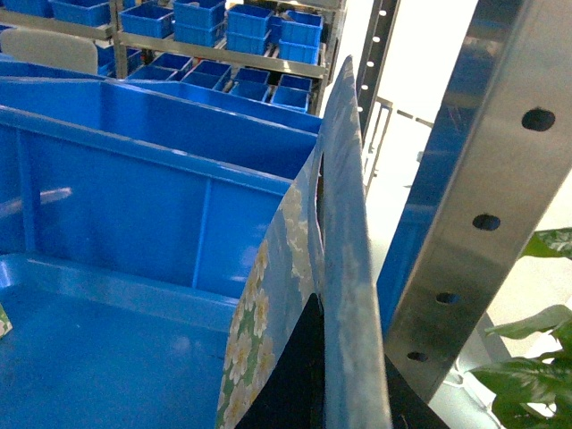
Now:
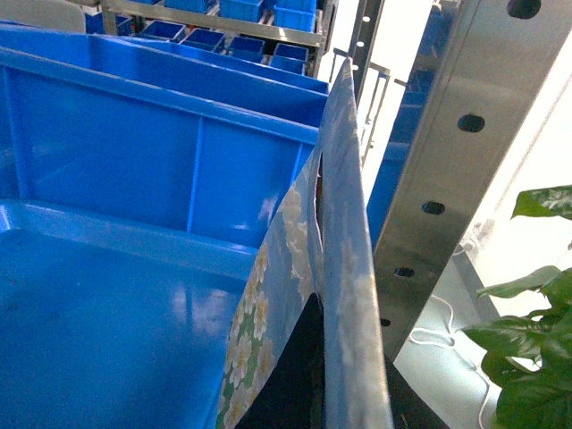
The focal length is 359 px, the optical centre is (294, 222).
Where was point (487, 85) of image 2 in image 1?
[505, 188]
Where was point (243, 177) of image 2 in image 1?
[250, 236]
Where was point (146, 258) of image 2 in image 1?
[149, 315]
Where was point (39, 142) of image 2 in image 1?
[46, 198]
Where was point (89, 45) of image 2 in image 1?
[101, 91]
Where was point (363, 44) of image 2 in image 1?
[367, 86]
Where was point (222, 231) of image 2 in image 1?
[228, 288]
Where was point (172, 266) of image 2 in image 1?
[176, 324]
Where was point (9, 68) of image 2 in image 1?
[23, 130]
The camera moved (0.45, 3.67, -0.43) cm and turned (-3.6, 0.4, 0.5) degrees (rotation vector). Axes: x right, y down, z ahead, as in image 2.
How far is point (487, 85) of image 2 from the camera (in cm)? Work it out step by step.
Match in image 1: (505, 188)
Lens distortion: small
With the camera's turn undone = (505, 188) rotated by (3.6, -0.4, -0.5) degrees = (503, 163)
Parallax in y = 163 - 85 = 78 px
Pixels from centre = 163 - 222 = -59 px
Depth = (focal length * move down - pixels from centre * move ahead) / parallax = (359 * 3.67 - (-59) * (-0.43)) / 78 = (1317.53 - 25.37) / 78 = 1292.16 / 78 = 16.6 cm
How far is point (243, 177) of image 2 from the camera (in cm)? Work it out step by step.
Match in image 1: (250, 236)
Lens distortion: small
With the camera's turn undone = (250, 236) rotated by (3.6, -0.4, -0.5) degrees = (248, 214)
Parallax in y = 214 - 177 = 37 px
Pixels from centre = 214 - 222 = -8 px
Depth = (focal length * move down - pixels from centre * move ahead) / parallax = (359 * 3.67 - (-8) * (-0.43)) / 37 = (1317.53 - 3.44) / 37 = 1314.09 / 37 = 35.5 cm
